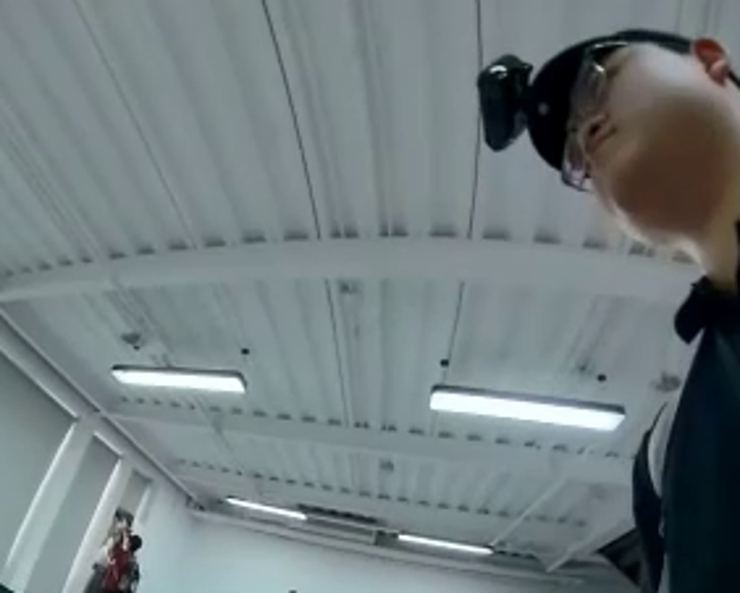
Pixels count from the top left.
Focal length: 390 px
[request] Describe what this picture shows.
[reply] The picture looks up at a pale ribbed ceiling with long lights, with a person in glasses and dark headwear at the right and a figure in red at the lower left.
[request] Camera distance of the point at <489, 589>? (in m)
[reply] 4.53 metres
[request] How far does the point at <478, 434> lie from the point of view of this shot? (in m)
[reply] 3.31 metres
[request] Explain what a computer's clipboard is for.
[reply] A clipboard temporarily stores copied or cut data so it can be pasted elsewhere.
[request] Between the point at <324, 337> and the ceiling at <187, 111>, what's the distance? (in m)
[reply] 1.58 metres
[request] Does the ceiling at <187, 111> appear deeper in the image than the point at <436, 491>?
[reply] No
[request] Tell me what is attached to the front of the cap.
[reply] A small black device is attached to the front of the dark cap.
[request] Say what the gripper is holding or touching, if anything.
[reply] No gripper is visible in the picture, and nothing is seen being held.
